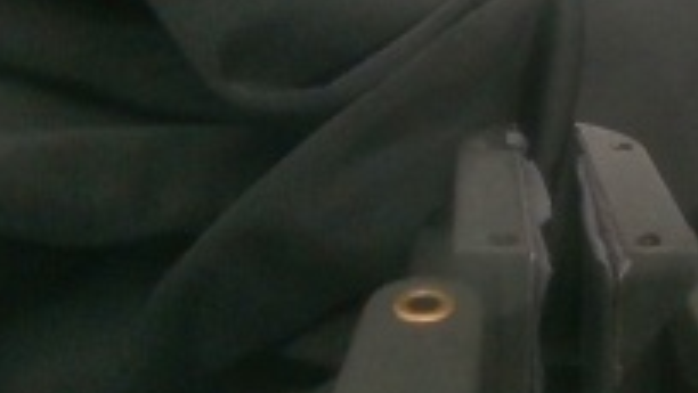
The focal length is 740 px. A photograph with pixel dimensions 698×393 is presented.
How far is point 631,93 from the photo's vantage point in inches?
8.40

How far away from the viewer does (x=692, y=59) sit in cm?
22.1

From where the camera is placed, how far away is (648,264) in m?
0.074

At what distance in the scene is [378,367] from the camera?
6.6 cm
